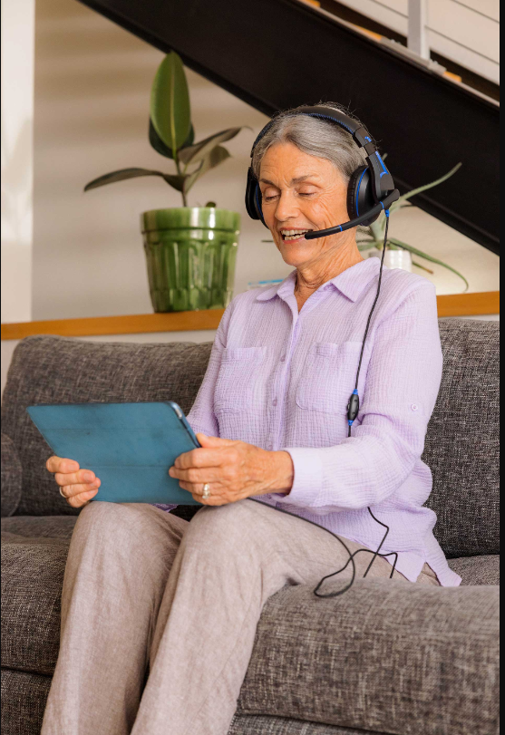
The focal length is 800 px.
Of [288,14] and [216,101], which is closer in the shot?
[288,14]

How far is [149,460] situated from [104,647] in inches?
9.4

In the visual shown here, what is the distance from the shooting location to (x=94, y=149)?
129 inches

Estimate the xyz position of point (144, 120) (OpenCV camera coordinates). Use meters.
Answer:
(-0.43, -0.99, 3.19)

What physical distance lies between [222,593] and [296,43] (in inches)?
72.8

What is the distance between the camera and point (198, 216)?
7.41 ft

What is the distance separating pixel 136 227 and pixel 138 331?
0.92 meters

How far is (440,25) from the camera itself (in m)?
2.45

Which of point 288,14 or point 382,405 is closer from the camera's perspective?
point 382,405

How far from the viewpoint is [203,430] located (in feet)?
4.59

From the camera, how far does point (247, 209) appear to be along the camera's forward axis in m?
1.46

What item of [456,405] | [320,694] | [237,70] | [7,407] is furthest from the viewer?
[237,70]

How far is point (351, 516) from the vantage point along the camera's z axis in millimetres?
1171

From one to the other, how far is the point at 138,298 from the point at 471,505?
2036 mm

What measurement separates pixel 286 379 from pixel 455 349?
373mm

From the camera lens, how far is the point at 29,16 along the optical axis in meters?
2.66

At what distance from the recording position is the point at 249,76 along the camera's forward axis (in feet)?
7.97

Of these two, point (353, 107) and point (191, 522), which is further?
point (353, 107)

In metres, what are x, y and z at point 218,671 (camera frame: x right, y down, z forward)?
(-0.04, 0.36, 0.94)

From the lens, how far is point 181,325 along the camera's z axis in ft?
7.54

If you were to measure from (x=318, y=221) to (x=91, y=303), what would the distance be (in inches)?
82.2

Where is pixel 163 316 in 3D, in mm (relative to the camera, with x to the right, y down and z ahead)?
(-259, -148, 2330)

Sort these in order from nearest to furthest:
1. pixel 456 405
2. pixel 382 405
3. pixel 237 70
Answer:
pixel 382 405
pixel 456 405
pixel 237 70
